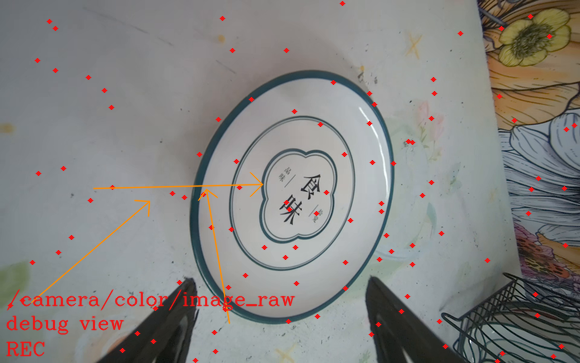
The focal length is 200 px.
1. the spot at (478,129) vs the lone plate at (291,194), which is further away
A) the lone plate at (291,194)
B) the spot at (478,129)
B)
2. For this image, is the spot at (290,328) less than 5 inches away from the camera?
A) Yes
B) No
B)
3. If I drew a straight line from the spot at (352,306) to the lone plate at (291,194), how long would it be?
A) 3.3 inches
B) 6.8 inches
B)
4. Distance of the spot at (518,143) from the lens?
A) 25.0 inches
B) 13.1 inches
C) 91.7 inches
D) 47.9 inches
B)
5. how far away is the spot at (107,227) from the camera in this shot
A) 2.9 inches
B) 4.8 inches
B)
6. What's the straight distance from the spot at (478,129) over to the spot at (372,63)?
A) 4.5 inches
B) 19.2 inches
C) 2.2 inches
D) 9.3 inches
D)
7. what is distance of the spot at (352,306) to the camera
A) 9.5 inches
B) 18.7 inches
A)
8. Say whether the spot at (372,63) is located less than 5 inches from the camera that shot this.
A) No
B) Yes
A)
